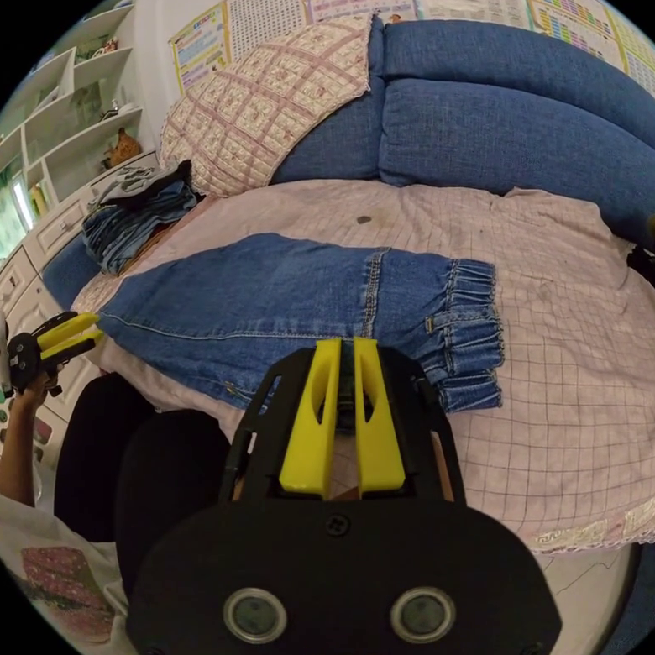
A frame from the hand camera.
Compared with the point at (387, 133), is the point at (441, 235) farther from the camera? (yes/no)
no

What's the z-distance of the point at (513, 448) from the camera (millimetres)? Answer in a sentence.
The point at (513, 448) sits about 199 mm away.

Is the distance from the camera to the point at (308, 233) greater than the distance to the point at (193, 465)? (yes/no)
yes

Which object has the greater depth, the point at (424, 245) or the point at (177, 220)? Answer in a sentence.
That's the point at (177, 220).

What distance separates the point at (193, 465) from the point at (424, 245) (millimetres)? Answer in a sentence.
My estimate is 612 mm.

